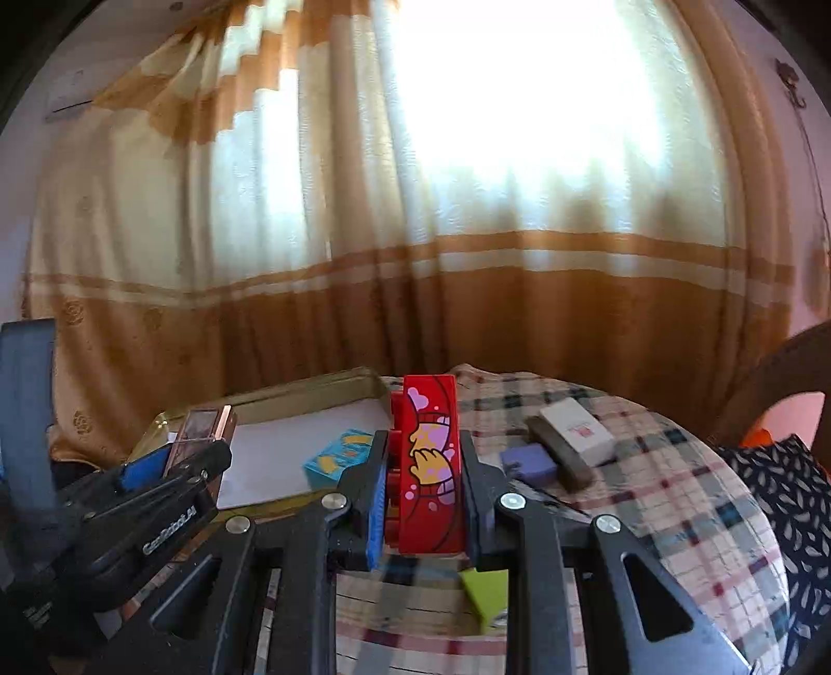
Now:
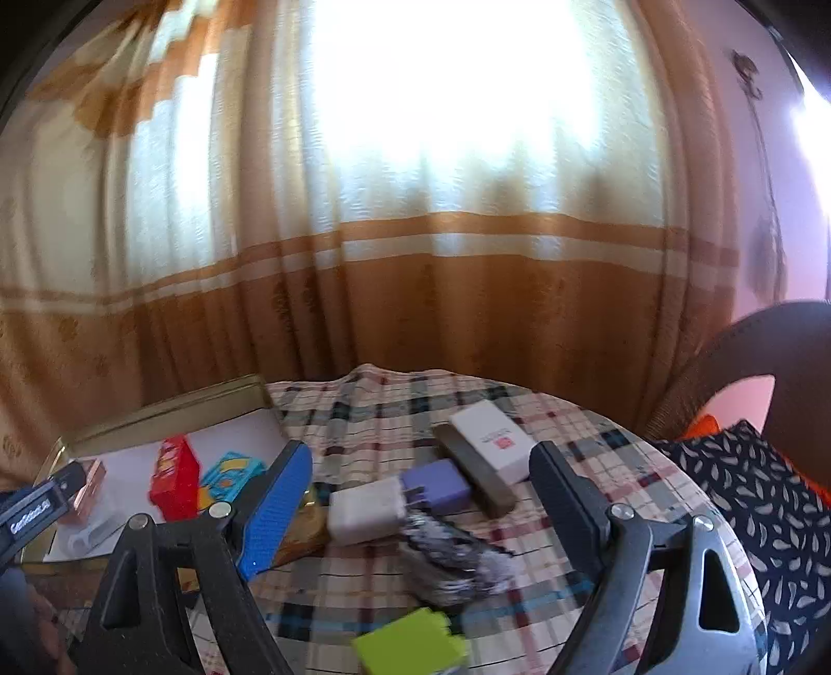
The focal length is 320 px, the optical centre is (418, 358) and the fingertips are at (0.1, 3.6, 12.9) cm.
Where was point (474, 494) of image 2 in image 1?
[559, 471]
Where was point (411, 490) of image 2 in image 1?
[508, 465]
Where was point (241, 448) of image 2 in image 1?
[359, 427]
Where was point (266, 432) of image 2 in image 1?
[376, 417]
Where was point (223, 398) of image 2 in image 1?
[333, 386]
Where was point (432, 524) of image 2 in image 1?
[528, 489]
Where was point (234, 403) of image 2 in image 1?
[344, 392]
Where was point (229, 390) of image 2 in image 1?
[340, 380]
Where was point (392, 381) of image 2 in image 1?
[488, 380]
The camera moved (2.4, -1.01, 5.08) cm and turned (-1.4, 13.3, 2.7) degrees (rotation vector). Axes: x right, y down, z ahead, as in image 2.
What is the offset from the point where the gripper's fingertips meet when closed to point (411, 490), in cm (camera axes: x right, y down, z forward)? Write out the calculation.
Match in image 1: (508, 465)
Lens distortion: small
Corrected for the turn = (508, 465) rotated by (1.4, -13.3, -2.7) degrees = (436, 450)
Disparity in y = 450 - 490 = -40 px
Pixels from centre = 450 - 358 = 92 px
Depth = (focal length * move down - pixels from centre * move ahead) / disparity = (320 * (-1.01) - 92 * 5.08) / (-40) = (-323.2 - 467.36) / (-40) = -790.56 / (-40) = 19.8 cm
Right of the camera ~ -0.5 cm
Down from the camera ~ 8.7 cm
Offset = (right, down, depth) - fingertips = (-0.5, 8.7, 19.8) - (0.1, 3.6, 12.9) = (-0.6, 5.1, 6.9) cm
Between the fingers? no
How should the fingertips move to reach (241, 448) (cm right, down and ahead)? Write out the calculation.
Match in image 1: (359, 427)
Lens distortion: too large to triangulate
Estimated depth ~ 25.8 cm
Right of the camera ~ -16.7 cm
Down from the camera ~ 8.4 cm
Offset = (right, down, depth) - fingertips = (-16.7, 8.4, 25.8) - (0.1, 3.6, 12.9) = (-16.8, 4.8, 12.9) cm
Between the fingers? no
